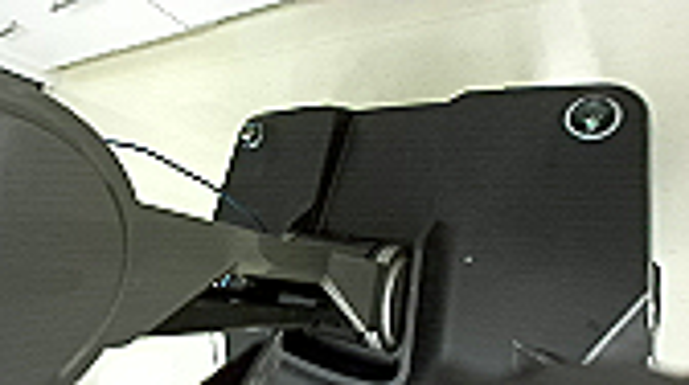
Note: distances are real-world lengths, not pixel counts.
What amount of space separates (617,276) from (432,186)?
0.753 ft

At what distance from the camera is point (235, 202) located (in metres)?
0.61

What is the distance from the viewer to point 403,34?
913mm

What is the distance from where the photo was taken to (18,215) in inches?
6.31

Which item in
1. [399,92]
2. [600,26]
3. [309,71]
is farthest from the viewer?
[309,71]

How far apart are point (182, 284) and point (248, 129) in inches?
20.40

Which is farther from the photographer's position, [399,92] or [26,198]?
[399,92]

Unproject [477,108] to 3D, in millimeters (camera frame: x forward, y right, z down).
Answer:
(491, 178, -110)

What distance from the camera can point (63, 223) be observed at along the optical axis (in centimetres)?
17.2

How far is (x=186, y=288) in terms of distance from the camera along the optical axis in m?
0.22

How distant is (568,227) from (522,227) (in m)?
0.05

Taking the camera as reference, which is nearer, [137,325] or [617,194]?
[137,325]

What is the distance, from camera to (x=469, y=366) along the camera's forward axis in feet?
1.34

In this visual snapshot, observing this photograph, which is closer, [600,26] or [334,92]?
[600,26]

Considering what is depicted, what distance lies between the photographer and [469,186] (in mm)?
465

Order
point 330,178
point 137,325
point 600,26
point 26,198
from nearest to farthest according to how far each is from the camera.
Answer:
point 26,198, point 137,325, point 330,178, point 600,26

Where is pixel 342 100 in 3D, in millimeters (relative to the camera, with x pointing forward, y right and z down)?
(959, -3, -237)

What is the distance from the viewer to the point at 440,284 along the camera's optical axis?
0.44m

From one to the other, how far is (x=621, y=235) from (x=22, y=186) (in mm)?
489

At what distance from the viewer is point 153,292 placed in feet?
0.69

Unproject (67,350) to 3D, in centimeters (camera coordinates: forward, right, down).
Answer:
(17.6, -13.2, 7.6)

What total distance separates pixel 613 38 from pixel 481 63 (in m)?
0.23

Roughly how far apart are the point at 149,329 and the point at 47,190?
0.10 meters
